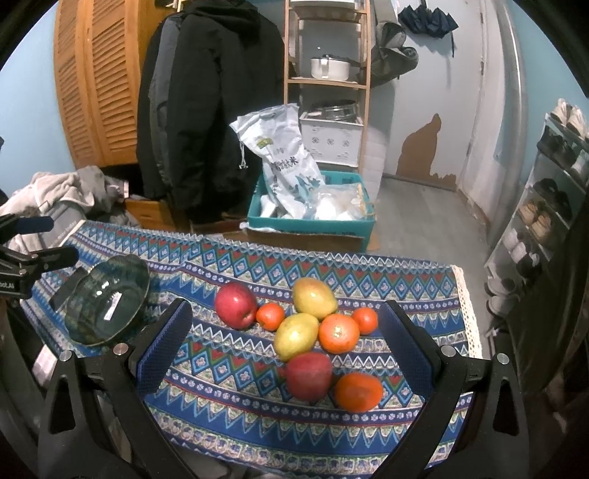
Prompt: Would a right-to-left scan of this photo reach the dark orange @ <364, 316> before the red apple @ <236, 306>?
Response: yes

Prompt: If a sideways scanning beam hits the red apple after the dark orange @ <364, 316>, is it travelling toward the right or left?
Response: left

